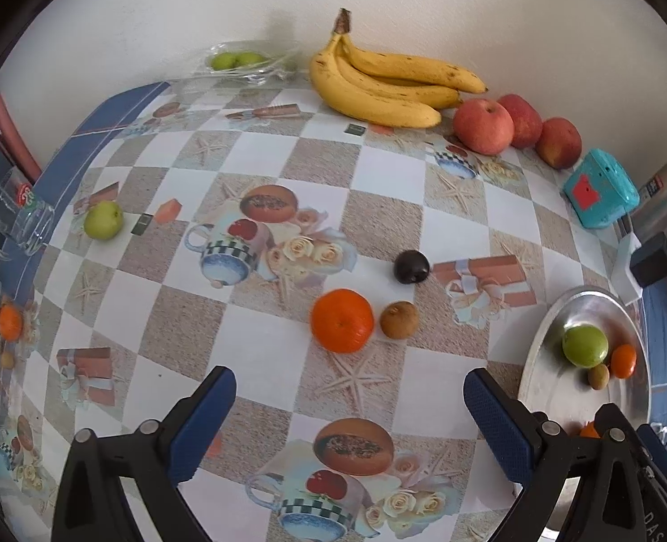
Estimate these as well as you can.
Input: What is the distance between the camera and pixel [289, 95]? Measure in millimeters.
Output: 317 mm
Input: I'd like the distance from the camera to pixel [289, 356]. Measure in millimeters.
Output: 178 mm
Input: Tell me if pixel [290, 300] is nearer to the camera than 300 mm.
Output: Yep
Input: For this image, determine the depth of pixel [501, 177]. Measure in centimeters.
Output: 25.7 cm
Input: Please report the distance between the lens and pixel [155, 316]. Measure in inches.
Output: 7.3 in
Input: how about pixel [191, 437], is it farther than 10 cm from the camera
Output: Nope
